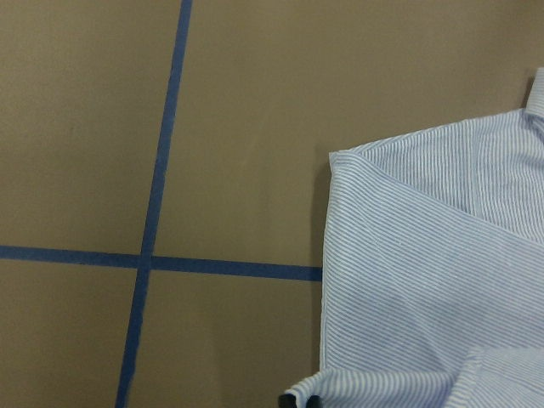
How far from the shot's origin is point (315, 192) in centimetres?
29.9

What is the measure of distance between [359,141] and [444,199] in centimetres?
7.6

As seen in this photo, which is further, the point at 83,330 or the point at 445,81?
the point at 445,81

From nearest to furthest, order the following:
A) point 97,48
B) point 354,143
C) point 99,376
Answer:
point 99,376
point 354,143
point 97,48

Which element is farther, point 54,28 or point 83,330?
point 54,28

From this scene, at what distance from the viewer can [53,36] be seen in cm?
35.1

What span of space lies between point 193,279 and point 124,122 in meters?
0.142

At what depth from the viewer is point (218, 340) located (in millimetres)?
272

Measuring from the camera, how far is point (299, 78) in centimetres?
32.6

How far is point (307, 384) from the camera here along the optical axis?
0.554ft

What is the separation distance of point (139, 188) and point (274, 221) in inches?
4.24

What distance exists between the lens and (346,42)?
334 millimetres

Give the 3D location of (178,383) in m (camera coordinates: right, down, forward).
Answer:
(-0.063, 0.119, 0.266)

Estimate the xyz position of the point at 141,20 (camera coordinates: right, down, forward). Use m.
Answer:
(-0.116, -0.165, 0.351)

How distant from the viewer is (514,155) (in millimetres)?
294

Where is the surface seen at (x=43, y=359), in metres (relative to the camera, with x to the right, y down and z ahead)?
(-0.160, 0.107, 0.275)

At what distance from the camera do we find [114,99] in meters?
0.330

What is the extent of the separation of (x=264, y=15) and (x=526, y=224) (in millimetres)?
268

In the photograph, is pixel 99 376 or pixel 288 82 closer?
pixel 99 376

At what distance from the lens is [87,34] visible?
0.350 m

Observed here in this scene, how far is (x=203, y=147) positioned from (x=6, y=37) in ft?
0.712

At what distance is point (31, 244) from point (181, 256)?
4.59 inches

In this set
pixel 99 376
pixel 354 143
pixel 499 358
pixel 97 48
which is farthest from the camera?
pixel 97 48
